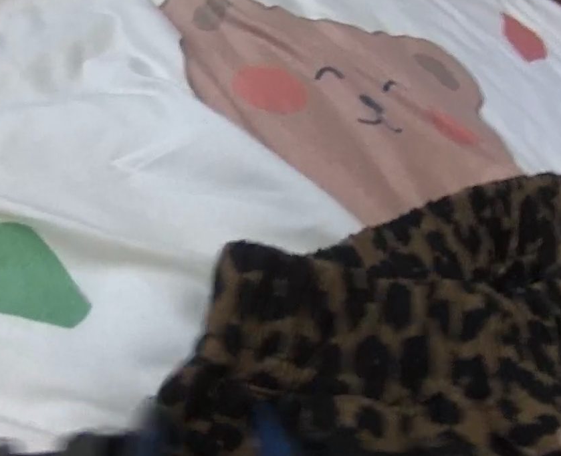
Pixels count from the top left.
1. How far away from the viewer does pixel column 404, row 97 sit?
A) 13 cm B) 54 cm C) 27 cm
C
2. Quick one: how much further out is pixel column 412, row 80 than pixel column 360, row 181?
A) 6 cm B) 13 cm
A
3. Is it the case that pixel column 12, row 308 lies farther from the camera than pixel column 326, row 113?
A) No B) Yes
A
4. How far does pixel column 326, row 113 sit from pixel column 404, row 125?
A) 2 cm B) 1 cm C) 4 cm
C
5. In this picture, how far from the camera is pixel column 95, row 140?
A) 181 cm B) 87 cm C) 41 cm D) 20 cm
D
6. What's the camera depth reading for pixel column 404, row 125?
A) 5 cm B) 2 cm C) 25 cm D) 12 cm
C
